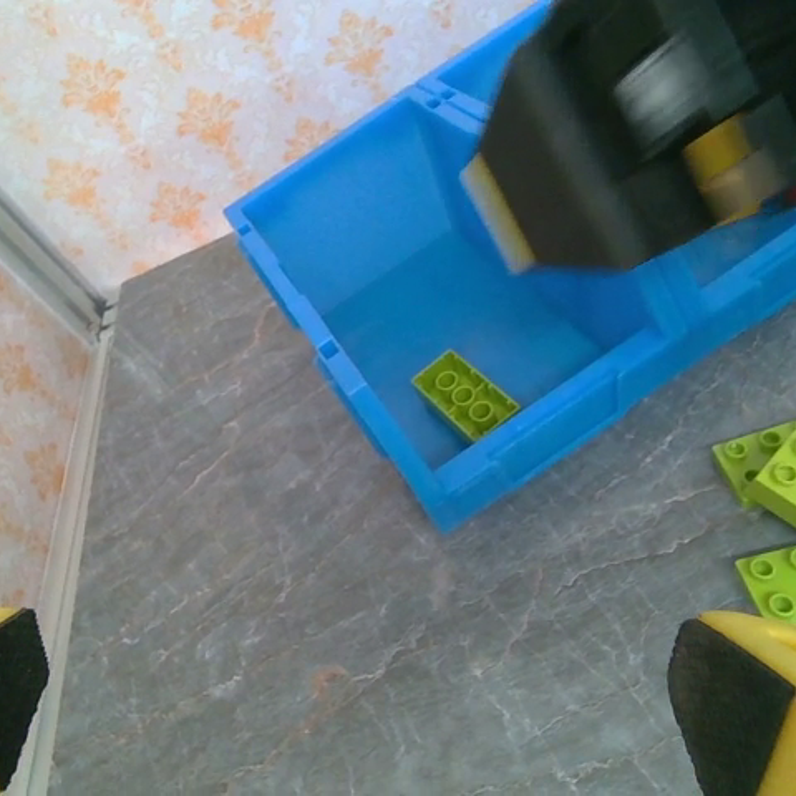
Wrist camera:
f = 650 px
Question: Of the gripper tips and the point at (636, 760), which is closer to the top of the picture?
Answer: The gripper tips.

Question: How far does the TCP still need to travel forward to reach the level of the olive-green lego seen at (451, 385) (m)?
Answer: Approximately 0.285 metres.

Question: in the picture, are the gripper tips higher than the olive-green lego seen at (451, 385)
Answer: No.

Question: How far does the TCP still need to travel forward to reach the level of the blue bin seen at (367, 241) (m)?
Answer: Approximately 0.406 metres.

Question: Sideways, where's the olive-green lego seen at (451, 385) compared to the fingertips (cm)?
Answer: Right 5.5 centimetres.

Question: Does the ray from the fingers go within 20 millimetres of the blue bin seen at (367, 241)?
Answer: No.

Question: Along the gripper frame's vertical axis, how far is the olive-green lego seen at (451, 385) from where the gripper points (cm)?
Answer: Down 9.0 centimetres.

